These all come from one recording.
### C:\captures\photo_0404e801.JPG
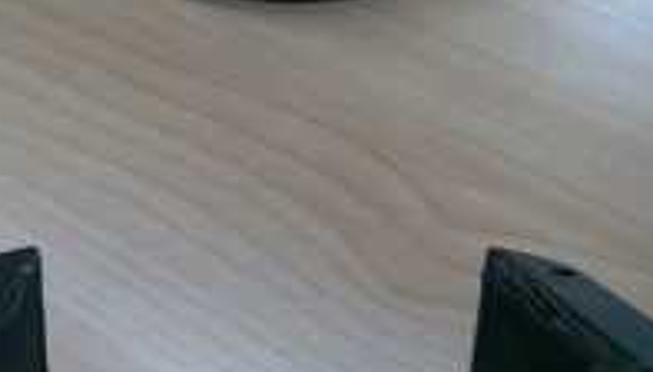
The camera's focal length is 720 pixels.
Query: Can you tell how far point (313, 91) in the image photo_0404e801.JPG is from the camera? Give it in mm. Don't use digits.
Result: two hundred eighteen millimetres
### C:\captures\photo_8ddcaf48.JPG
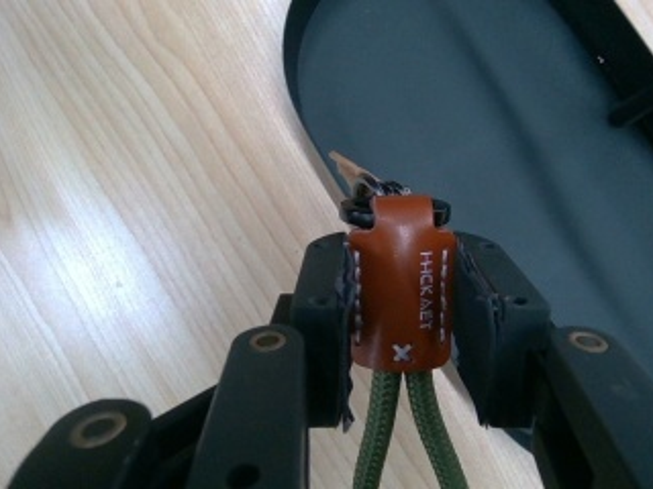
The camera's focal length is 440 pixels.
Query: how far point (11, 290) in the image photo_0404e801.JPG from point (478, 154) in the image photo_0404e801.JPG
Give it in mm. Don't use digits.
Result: one hundred fifty-three millimetres
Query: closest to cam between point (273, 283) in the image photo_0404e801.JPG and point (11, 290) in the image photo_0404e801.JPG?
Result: point (11, 290) in the image photo_0404e801.JPG
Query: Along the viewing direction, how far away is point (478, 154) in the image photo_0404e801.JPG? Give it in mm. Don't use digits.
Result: two hundred eleven millimetres
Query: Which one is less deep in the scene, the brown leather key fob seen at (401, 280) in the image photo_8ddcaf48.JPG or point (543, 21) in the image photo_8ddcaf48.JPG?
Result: the brown leather key fob seen at (401, 280) in the image photo_8ddcaf48.JPG
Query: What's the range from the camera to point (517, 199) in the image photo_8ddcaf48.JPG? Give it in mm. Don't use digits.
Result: two hundred twenty-two millimetres
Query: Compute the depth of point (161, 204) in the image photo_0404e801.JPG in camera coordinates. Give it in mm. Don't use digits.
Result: one hundred ninety millimetres
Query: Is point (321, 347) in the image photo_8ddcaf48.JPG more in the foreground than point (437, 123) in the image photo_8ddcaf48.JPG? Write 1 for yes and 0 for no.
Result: 1
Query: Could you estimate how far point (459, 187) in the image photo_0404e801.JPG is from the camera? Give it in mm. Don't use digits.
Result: two hundred four millimetres
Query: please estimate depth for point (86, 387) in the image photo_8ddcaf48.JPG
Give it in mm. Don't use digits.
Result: two hundred forty-seven millimetres
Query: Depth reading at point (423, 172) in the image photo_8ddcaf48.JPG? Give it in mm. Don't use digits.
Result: two hundred thirty millimetres
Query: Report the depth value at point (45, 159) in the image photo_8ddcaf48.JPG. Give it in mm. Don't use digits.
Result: two hundred fifty-seven millimetres
